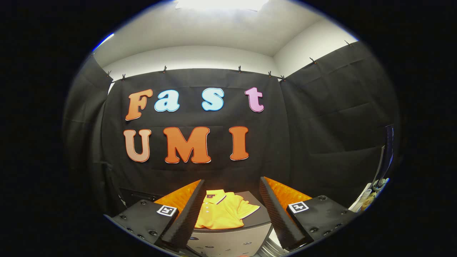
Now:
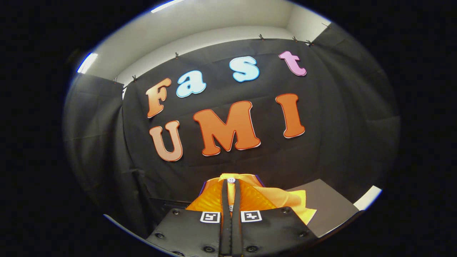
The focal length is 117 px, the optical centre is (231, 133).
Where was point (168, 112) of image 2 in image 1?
[144, 121]
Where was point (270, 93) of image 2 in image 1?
[226, 124]
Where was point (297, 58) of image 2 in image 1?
[260, 95]
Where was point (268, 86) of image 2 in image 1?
[226, 118]
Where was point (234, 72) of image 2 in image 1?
[203, 101]
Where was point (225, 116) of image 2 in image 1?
[187, 135]
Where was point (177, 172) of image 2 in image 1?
[140, 171]
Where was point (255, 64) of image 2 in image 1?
[222, 97]
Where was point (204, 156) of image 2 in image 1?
[165, 162]
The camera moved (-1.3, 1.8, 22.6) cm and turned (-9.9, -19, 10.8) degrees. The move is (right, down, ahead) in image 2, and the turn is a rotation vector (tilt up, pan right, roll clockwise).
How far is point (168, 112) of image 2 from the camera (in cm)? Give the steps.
Same point in image 1: (144, 121)
Lens distortion: too large to triangulate
Depth ≈ 79.1 cm
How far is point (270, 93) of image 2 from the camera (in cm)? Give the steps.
Same point in image 1: (226, 124)
Lens distortion: too large to triangulate
Depth ≈ 70.4 cm
